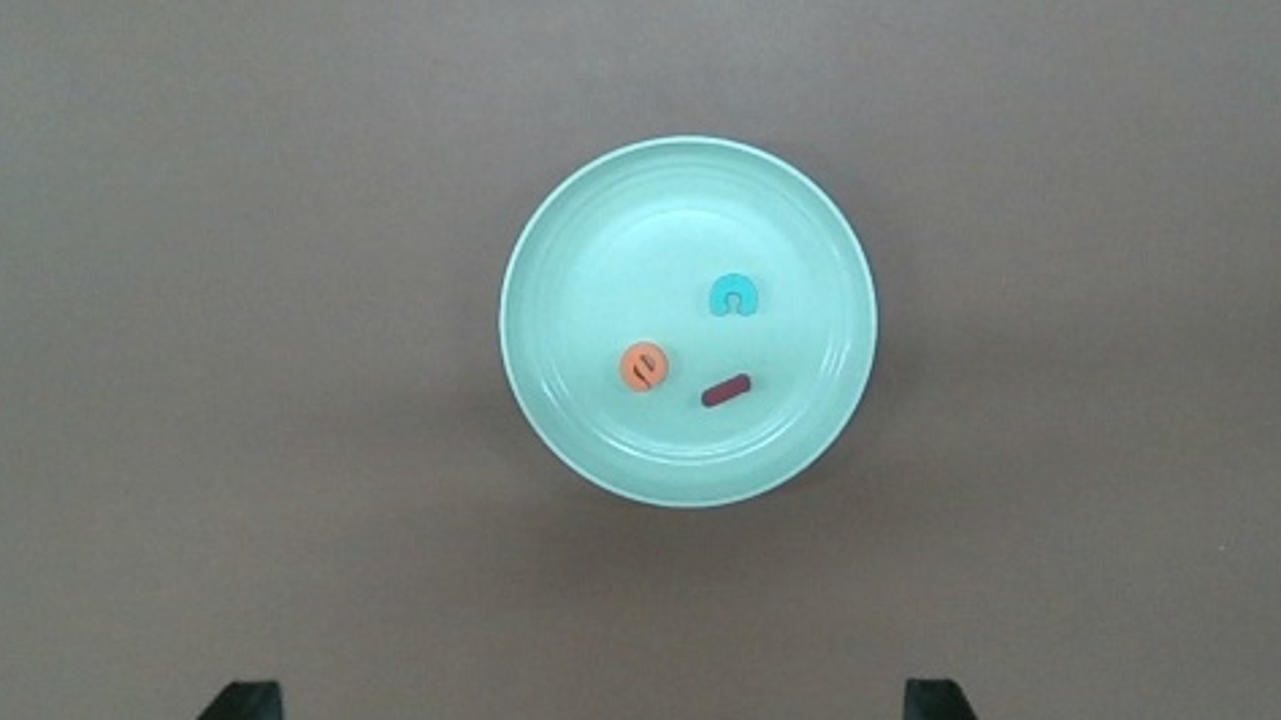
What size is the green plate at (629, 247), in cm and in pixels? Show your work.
Physical size ≈ 19.6 cm
Edge pixels: (502, 322), (876, 322)
Size in pixels = 876 - 502 = 374 px
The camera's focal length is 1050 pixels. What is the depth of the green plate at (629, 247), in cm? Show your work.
Distance from the camera = focal length * physical size / size in pixels = 1050 * 19.6 / 374 = 55.0 cm
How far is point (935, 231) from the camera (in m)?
0.564
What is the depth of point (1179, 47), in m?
0.546
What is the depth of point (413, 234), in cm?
57.1
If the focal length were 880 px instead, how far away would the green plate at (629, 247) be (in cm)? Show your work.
Distance from the camera = focal length * physical size / size in pixels = 880 * 19.6 / 374 = 46.1 cm
